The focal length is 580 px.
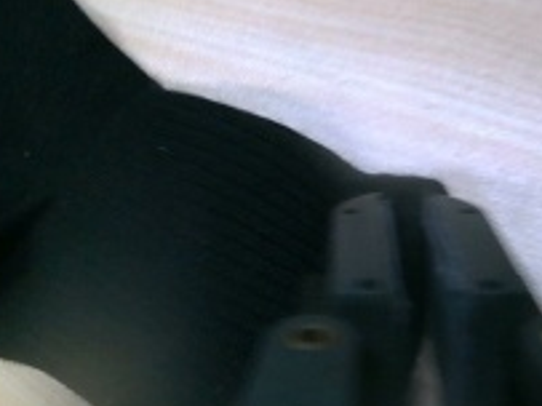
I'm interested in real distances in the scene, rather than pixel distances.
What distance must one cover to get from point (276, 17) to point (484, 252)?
0.09 m

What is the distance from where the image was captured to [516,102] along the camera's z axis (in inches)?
4.47

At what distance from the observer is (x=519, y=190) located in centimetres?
10.9

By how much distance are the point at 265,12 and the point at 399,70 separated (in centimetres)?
4.2

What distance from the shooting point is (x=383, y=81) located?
13.0 cm

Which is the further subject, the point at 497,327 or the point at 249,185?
the point at 249,185

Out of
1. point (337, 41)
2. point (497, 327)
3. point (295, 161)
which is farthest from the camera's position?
point (337, 41)

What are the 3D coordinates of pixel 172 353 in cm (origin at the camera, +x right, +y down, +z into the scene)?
(-1.8, 2.8, 11.2)

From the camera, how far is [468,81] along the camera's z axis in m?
0.12

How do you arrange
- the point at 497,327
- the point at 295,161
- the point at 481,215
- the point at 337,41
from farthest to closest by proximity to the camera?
the point at 337,41
the point at 295,161
the point at 481,215
the point at 497,327

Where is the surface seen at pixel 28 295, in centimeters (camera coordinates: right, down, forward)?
(-5.7, 2.2, 14.7)

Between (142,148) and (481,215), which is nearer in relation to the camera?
(481,215)

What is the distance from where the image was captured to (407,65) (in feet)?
0.42

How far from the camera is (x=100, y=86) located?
0.17 m

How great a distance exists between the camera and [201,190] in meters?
0.12

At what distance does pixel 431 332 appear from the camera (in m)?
0.09

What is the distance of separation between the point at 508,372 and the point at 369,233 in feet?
0.09

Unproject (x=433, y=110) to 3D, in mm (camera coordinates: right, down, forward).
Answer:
(35, -20, 122)

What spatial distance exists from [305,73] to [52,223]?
7.3 cm

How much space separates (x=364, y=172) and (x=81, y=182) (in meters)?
0.07

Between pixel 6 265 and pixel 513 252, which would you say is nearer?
pixel 513 252

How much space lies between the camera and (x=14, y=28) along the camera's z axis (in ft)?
0.63

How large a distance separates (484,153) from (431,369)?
0.05 m
